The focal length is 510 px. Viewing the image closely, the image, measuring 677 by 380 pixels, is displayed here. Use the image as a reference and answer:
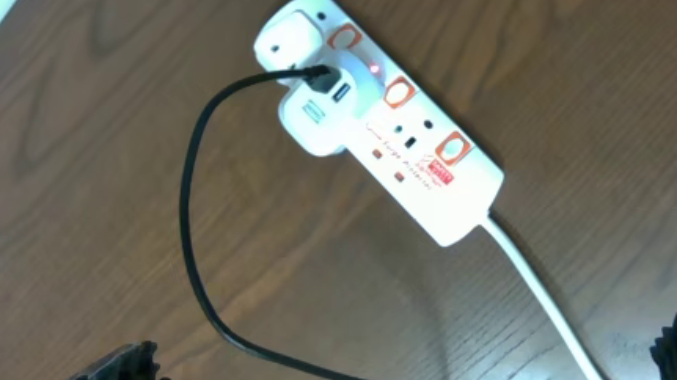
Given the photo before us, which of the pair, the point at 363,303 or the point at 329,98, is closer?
the point at 329,98

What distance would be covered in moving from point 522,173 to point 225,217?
9.29 inches

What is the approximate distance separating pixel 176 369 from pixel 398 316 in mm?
205

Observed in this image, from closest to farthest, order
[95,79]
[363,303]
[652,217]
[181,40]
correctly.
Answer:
[652,217] < [363,303] < [181,40] < [95,79]

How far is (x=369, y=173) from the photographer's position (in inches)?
15.05

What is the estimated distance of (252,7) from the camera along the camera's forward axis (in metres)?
0.404

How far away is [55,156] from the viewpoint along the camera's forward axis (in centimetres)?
47.9

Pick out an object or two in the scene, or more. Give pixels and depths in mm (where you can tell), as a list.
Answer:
- cable [186, 222]
- socket [388, 118]: 348 mm

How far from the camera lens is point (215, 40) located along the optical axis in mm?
417

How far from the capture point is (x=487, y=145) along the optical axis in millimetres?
352

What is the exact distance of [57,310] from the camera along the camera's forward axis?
49.2 centimetres

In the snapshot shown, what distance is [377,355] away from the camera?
1.286 feet

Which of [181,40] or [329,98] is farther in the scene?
[181,40]

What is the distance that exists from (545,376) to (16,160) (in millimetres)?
489

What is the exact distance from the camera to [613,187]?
32.7 cm

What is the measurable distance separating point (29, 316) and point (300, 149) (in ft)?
1.035

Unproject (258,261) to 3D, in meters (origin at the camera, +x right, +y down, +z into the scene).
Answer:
(-0.063, 0.057, 0.419)

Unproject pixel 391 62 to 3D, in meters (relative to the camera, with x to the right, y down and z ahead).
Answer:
(0.038, -0.089, 0.351)
